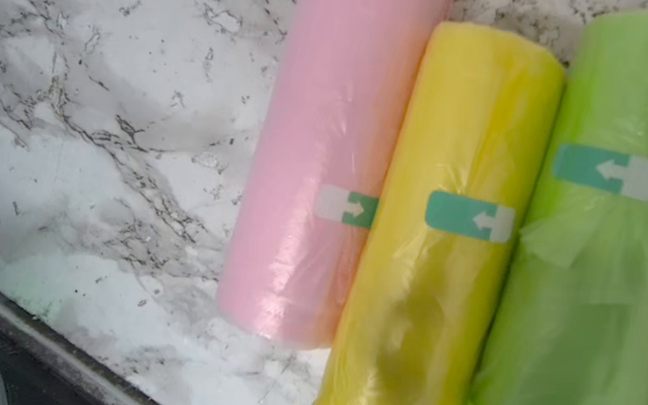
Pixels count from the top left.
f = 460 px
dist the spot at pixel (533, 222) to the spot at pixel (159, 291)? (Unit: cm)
16.8 cm
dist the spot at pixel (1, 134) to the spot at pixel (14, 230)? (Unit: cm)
4.7 cm
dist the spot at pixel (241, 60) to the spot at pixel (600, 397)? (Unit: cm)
17.8 cm
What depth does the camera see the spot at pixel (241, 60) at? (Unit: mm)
209 mm
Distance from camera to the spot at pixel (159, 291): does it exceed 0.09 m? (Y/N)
Y
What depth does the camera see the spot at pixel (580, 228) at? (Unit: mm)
117 mm
